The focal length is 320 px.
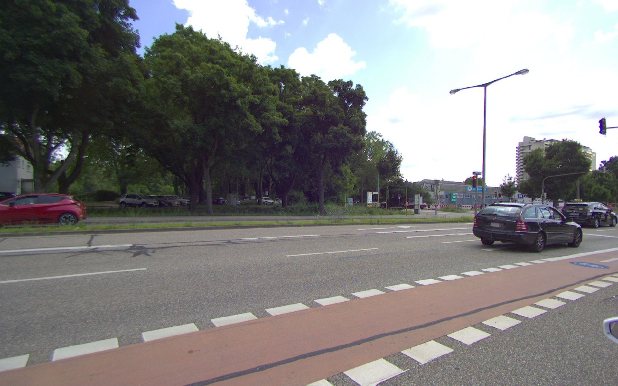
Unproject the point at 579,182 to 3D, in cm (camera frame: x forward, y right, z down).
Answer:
(5887, 4986, -221)

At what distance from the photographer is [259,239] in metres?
9.87

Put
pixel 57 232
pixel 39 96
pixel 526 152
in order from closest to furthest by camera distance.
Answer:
pixel 57 232, pixel 39 96, pixel 526 152

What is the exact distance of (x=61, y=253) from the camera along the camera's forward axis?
683cm

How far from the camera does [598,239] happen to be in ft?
40.6

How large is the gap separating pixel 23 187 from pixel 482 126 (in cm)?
5469

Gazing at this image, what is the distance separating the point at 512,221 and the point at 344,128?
58.5ft

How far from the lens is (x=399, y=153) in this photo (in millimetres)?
33563

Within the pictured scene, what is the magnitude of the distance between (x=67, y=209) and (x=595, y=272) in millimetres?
18157

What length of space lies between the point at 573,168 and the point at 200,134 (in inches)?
2220

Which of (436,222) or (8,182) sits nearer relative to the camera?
(436,222)

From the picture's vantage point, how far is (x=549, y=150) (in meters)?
54.6

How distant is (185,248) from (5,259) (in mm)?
3291

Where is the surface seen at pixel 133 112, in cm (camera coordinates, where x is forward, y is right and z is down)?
(2295, -1289, -577)

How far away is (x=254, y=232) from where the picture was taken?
1107 centimetres

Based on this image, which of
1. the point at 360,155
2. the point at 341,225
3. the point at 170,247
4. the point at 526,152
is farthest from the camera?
the point at 360,155

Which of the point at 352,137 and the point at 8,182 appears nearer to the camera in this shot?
the point at 352,137

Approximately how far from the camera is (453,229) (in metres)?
14.3

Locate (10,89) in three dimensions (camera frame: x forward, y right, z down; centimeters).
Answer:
(1565, -1484, -501)

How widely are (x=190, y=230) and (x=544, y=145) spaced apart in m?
64.1

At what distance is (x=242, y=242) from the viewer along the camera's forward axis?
9037mm

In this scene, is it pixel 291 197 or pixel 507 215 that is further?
pixel 291 197

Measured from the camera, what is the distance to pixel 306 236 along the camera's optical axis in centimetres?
1076
